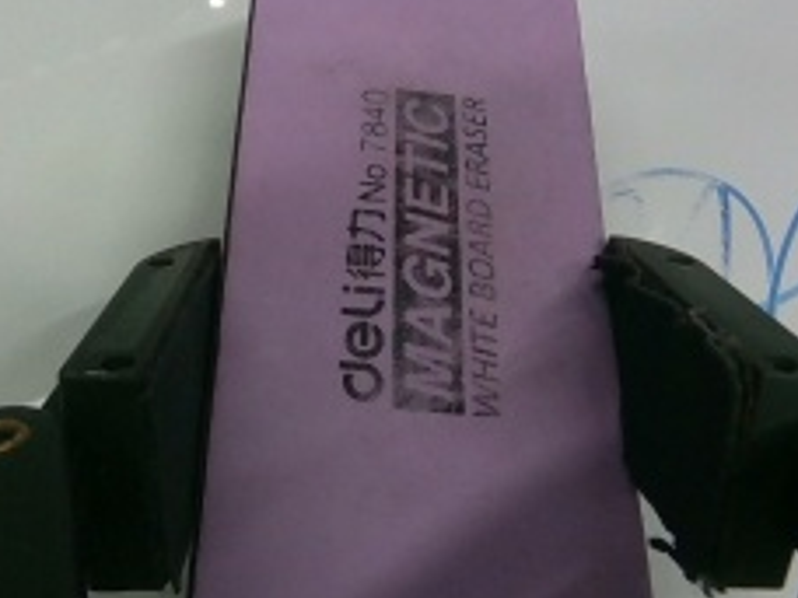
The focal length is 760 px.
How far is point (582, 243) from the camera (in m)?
0.094
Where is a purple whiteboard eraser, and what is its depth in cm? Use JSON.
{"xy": [418, 561], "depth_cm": 7.8}
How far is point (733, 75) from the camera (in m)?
0.152
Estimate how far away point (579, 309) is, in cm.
9.1
